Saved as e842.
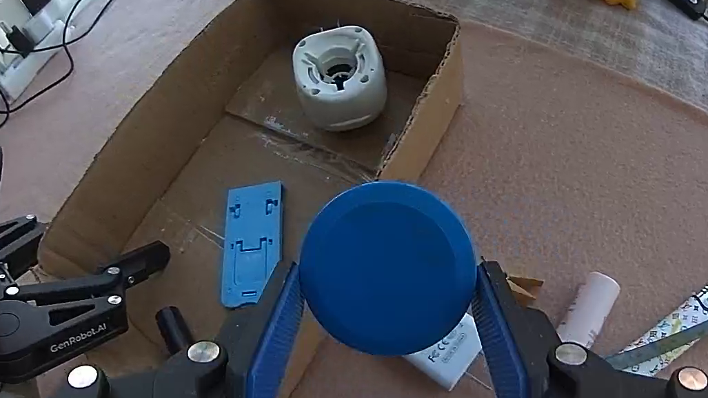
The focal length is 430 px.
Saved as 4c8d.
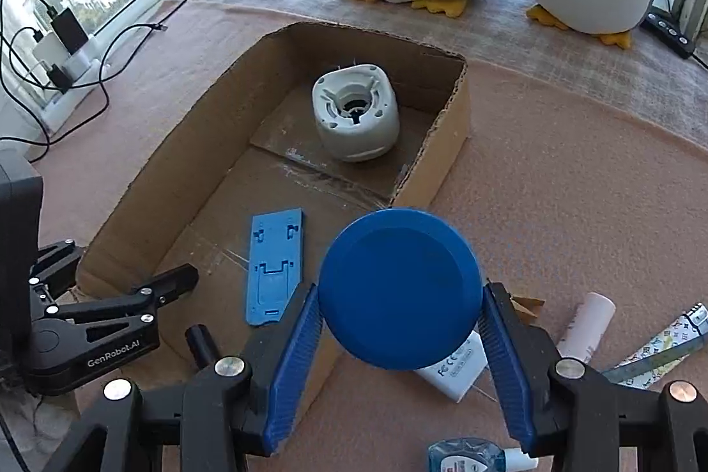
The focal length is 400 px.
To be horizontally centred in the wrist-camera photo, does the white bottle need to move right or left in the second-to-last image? left
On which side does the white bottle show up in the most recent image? right
